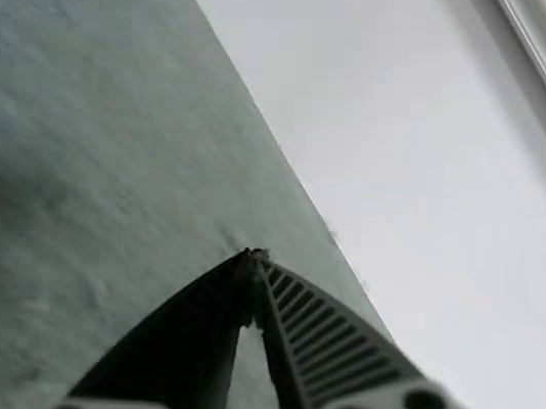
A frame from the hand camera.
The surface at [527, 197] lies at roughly 0.42 m from the camera.
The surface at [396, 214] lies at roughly 0.46 m from the camera.
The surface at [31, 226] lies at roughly 0.21 m from the camera.
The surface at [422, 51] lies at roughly 0.42 m from the camera.
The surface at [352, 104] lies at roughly 0.45 m from the camera.
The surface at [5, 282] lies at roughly 0.19 m from the camera.
